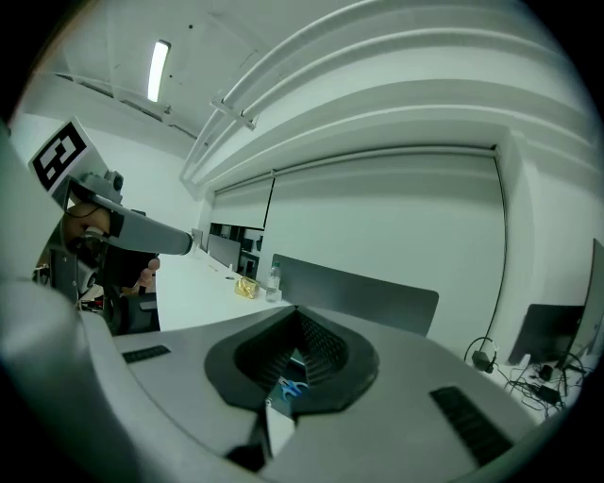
**i need the depth for the point at (291, 245)
Use inches. Round it. Leave out the unit.**
45

**For this image, determine the depth of the point at (243, 154). Use inches. Round it. Leave out the unit.**
57

**The point at (322, 233) — depth (inches)? Round it. Leave out the unit.**
39

**Please tell me the depth of the point at (326, 297) as seen from the camera. Use inches. Round it. Leave out the unit.**
24

**Checking: how far is the point at (318, 255) from my camera right now (inches)? Round it. Leave out the unit.**
39

**How far is the point at (368, 158) from me, looking through this camera (inches)? Round it. Leave out the unit.**
33

**In this picture, how far from the camera is the point at (212, 195) (inches)? Round it. Leave out the unit.**
94

**what's the real distance the point at (326, 297) to the point at (322, 233)
Use inches. Round it. Leave out the unit.**
19

